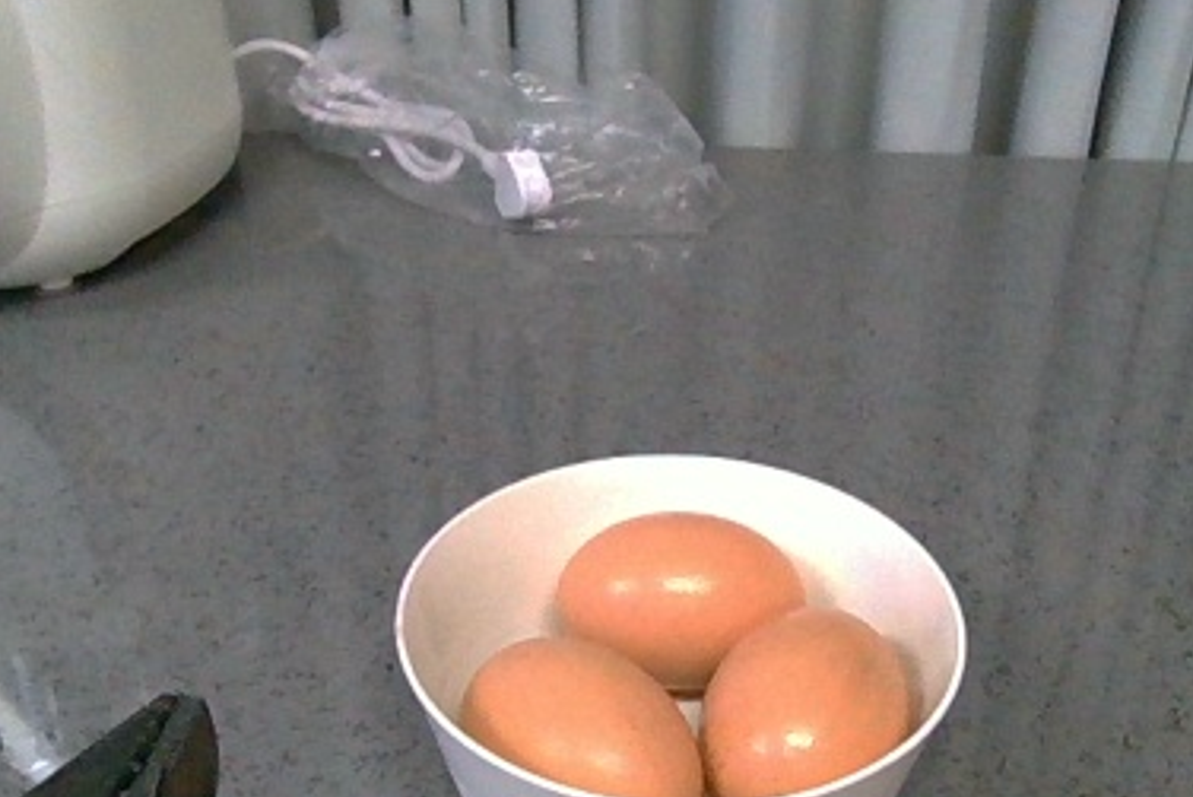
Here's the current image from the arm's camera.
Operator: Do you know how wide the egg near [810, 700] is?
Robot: Just about 4.4 centimeters.
